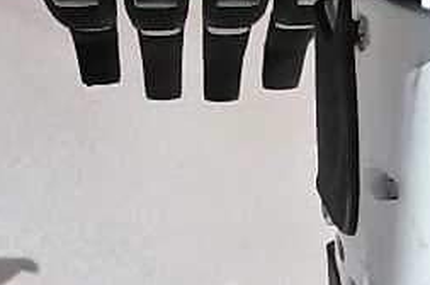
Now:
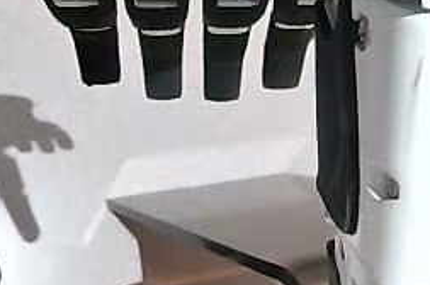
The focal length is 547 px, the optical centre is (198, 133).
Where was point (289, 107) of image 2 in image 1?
[216, 258]
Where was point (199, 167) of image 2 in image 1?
out of view
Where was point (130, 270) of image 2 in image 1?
out of view
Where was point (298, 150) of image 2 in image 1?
out of view
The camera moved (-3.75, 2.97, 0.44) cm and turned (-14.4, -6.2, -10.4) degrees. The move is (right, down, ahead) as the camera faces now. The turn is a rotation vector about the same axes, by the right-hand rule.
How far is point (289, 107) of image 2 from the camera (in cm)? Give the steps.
Same point in image 1: (216, 258)
Lens distortion: small
Without the rotation = (216, 258) rotated by (14.4, 6.2, 10.4) degrees = (264, 126)
Shift in x = 264 − 289 = -25 px
Pixels from centre = 264 − 198 = 66 px
Depth = (focal length × move right − pixels from centre × move ahead) ÷ shift = (547 × (-3.75) − 66 × 0.44) ÷ (-25) = (-2051.25 − 29.04) ÷ (-25) = -2080.29 ÷ (-25) = 83.2 cm
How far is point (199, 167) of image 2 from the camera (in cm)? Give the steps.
Same point in image 1: out of view, so can't triangulate
Depth ≈ 74.1 cm
